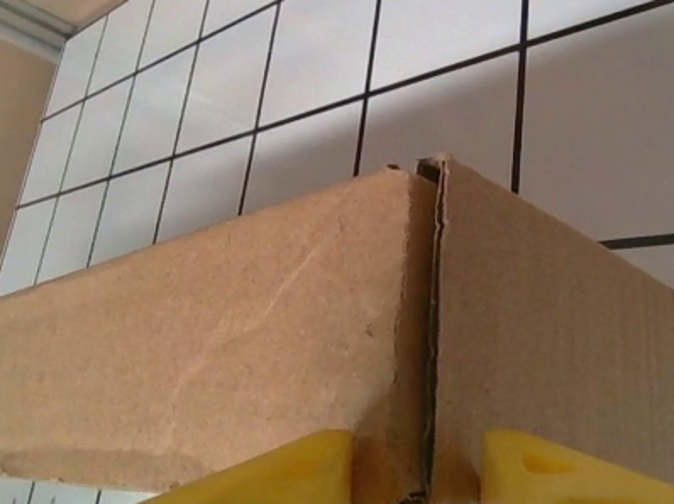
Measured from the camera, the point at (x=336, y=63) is 0.397 m away.
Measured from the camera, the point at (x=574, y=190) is 0.259 m away.
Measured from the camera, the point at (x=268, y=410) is 0.109 m away.
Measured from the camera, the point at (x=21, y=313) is 0.198 m away.
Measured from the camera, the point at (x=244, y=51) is 0.479 m away.
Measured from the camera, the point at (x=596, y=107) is 0.261 m away.
